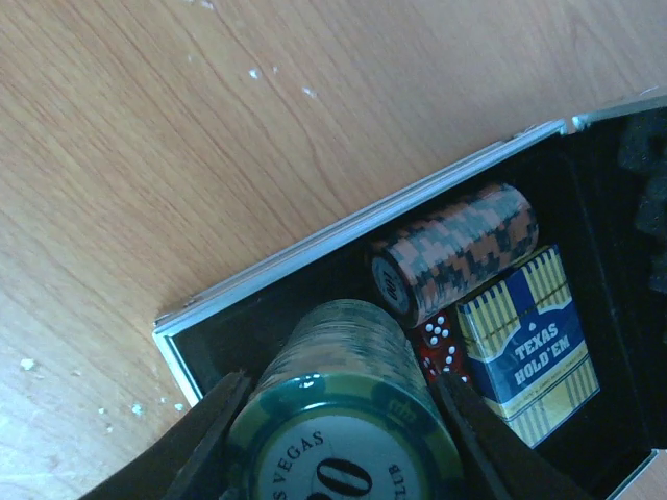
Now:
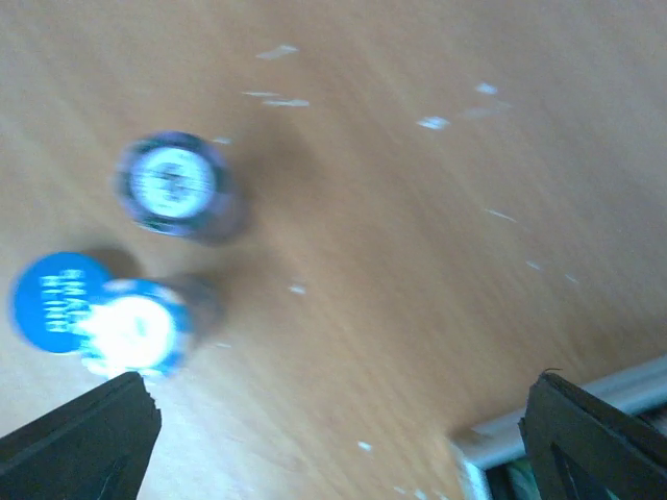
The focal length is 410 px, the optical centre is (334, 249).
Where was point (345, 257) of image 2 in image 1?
out of view
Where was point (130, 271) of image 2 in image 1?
out of view
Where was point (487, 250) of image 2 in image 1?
[181, 53]
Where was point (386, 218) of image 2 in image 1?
out of view
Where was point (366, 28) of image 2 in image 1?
out of view
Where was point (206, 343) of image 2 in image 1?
out of view
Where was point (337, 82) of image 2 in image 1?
out of view
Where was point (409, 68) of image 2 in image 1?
out of view
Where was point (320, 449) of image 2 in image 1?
out of view
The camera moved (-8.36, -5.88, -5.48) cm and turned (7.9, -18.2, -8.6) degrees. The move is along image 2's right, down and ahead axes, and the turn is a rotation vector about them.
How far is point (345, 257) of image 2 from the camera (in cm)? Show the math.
Match in image 1: out of view, so can't triangulate
Estimated depth ≈ 22.7 cm
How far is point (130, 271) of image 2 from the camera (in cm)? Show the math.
Match in image 1: out of view, so can't triangulate
Estimated depth ≈ 21.7 cm
